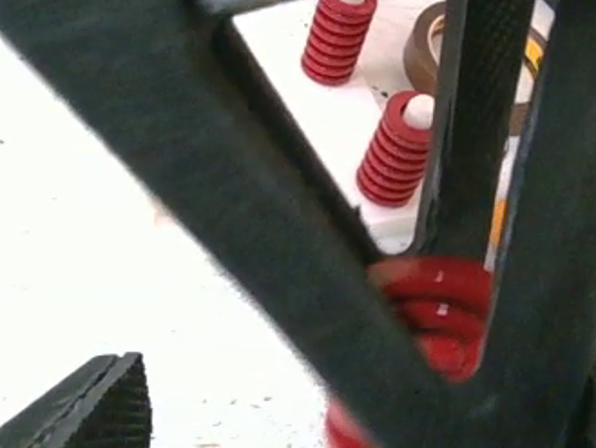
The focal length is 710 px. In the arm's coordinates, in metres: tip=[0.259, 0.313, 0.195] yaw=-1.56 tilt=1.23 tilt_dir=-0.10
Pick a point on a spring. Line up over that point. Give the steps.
Spring: pixel (341, 22)
Going straight down, the gripper lands: below the image
Gap right in the image ≈ 0.036 m
Gap up in the image ≈ 0.239 m
Image right, in the arm's axes = (cos(yaw), sin(yaw)) = (cos(-1.56), sin(-1.56)) = (0.011, -1.000)
Image up, in the arm's axes = (-sin(yaw), cos(yaw)) = (1.000, 0.011)
Move = gap right × image right + gap up × image up = 0.036 × (0.011, -1.000) + 0.239 × (1.000, 0.011) = (0.239, -0.033) m
Goal = tip + move = (0.259, 0.313) + (0.239, -0.033) = (0.498, 0.280) m
Distance to move = √(0.239² + (-0.033)²) = 0.241 m
Lined up to begin with (within 0.02 m)? 0.241 ≥ 0.02, so no
